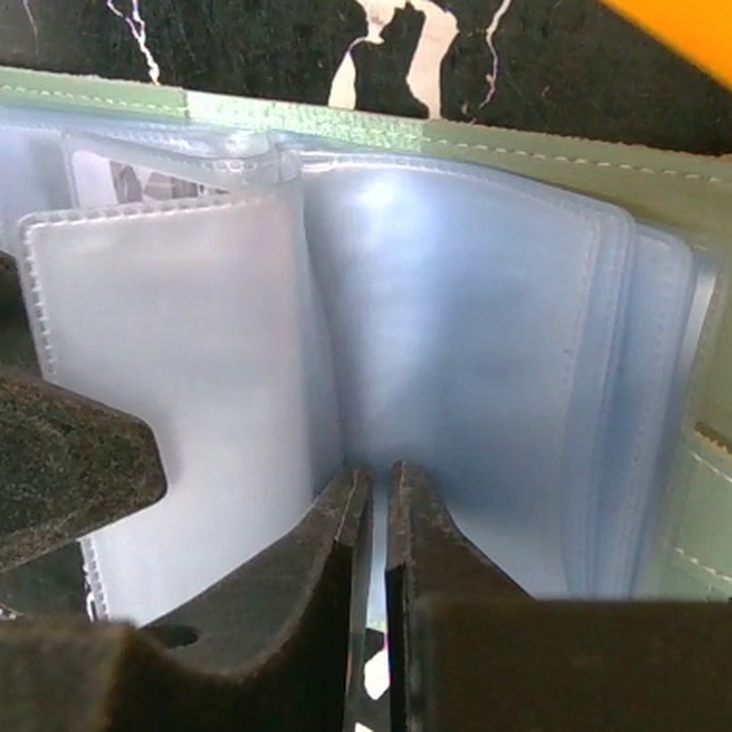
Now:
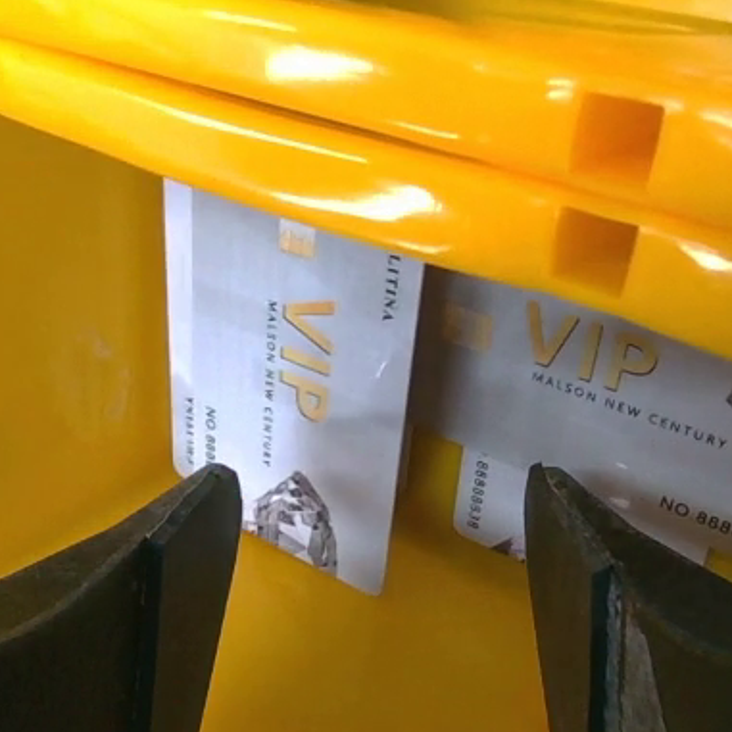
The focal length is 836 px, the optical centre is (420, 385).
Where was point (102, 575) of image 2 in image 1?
on the gripper
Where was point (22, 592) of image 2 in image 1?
on the gripper
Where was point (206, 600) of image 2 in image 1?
on the gripper
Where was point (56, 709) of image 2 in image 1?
on the gripper
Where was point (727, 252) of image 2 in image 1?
out of view
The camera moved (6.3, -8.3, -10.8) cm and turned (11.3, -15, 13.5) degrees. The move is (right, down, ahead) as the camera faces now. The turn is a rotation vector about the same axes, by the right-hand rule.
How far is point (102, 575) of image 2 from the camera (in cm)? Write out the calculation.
Same point in image 1: it moves with the camera, so can't triangulate
Depth ≈ 9.1 cm
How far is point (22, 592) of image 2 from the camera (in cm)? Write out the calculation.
Same point in image 1: it moves with the camera, so can't triangulate
Depth ≈ 8.7 cm
